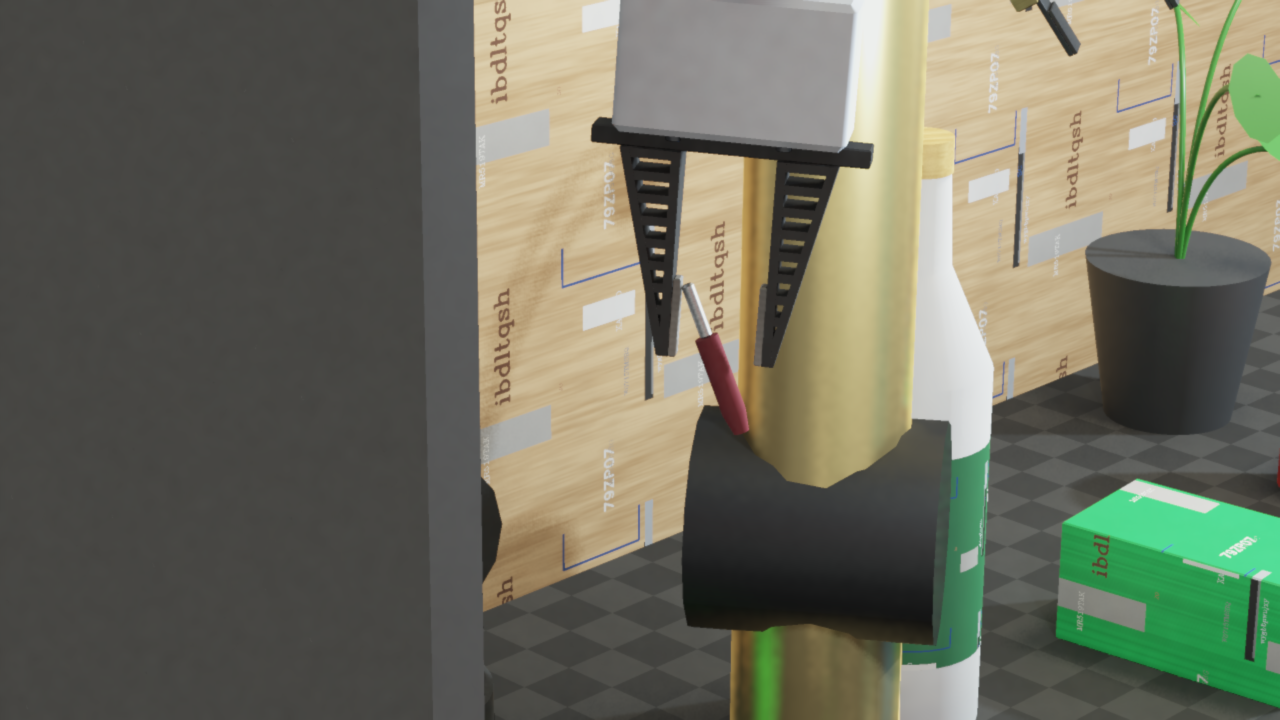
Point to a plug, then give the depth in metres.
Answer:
(717, 366), 0.953 metres

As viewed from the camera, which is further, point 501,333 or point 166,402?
point 501,333

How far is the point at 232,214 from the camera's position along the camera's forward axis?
885 millimetres

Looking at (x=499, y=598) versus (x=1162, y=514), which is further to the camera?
(x=499, y=598)

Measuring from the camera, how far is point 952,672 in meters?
1.497

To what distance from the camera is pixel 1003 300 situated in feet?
8.074

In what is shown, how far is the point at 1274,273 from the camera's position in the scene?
9.031ft

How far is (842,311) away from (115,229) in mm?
418

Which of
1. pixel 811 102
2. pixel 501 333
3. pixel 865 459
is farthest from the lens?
pixel 501 333

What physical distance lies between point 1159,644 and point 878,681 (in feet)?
0.974

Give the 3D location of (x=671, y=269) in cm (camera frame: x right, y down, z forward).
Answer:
(1.0, -2.8, 94.5)

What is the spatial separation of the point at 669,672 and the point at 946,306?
264 mm

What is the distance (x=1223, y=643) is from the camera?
5.088ft

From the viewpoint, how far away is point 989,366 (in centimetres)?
146.3

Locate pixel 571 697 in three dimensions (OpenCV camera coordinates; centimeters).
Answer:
(-3.5, 17.2, 154.9)

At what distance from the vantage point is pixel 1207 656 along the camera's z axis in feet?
5.116

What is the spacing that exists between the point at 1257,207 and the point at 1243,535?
1172 mm

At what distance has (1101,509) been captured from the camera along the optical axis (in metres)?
1.610
